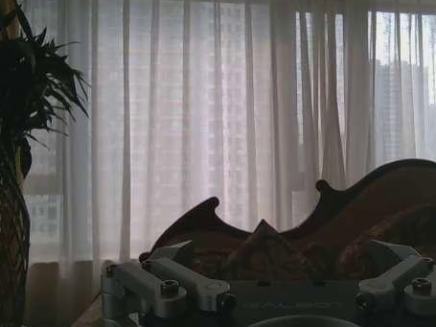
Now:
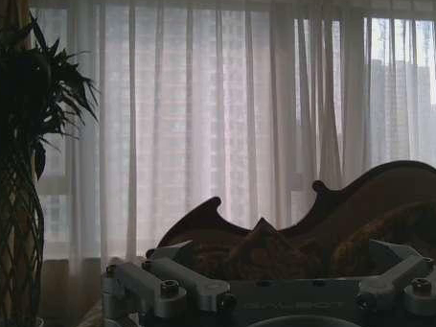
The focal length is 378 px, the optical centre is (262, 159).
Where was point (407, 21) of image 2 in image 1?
[413, 15]
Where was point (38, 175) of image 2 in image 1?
[24, 174]
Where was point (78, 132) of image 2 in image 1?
[67, 129]
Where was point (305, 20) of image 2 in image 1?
[307, 13]
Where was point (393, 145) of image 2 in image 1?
[398, 144]
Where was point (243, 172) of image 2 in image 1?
[243, 171]
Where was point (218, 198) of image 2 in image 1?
[216, 199]
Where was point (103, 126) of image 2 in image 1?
[95, 123]
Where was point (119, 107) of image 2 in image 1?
[112, 103]
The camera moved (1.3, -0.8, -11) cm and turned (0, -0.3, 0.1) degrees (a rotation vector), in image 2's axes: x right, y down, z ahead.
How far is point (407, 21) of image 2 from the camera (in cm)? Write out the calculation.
In image 1: (413, 15)
Lens distortion: small
Without the rotation = (413, 15) rotated by (0, 0.3, -0.1) degrees = (415, 14)
Shift in x = 415 - 407 = 8 px, too small to triangulate
Estimated depth: about 276.8 cm
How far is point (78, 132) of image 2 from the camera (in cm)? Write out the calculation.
In image 1: (67, 129)
Lens distortion: small
Without the rotation = (67, 129) rotated by (0, 0.3, -0.1) degrees = (69, 129)
Shift in x = 69 - 78 = -9 px, too small to triangulate
Estimated depth: about 239.7 cm
